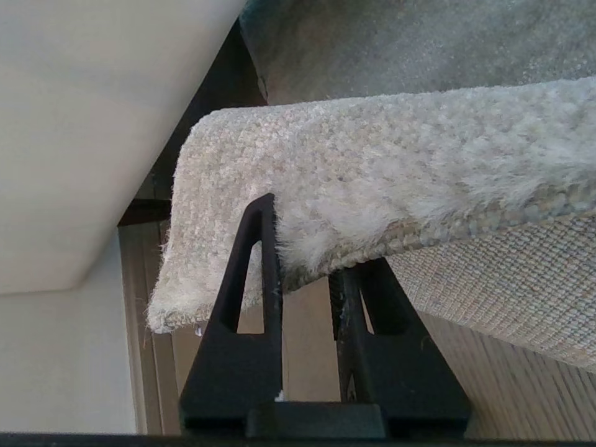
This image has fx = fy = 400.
Q1. Estimate the camera's range to the spot at <501, 386>.
A1. 305 millimeters

Q2. Distance between the spot at <474, 380> and the spot at <501, 386> please
A2. 22 millimeters

Q3. From where this photo was taken, how far away is the spot at <474, 380>?
A3. 323 millimeters

Q4. distance from camera to the spot at <374, 110>?
A4. 138 millimeters

